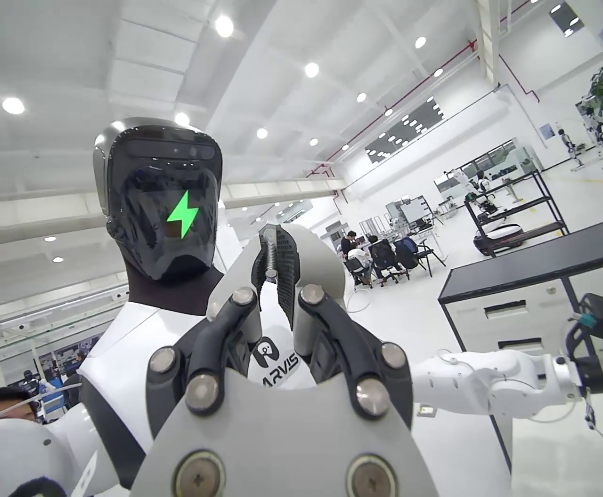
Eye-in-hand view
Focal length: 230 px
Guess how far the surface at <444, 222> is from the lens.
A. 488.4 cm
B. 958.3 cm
A. 488.4 cm
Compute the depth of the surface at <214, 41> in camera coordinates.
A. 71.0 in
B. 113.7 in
B. 113.7 in
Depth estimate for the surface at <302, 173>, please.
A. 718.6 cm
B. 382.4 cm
A. 718.6 cm
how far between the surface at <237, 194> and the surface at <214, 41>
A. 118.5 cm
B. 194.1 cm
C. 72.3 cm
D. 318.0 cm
D. 318.0 cm
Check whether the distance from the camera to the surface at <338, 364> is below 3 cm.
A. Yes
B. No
B. No
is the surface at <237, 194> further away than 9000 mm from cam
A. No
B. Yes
A. No
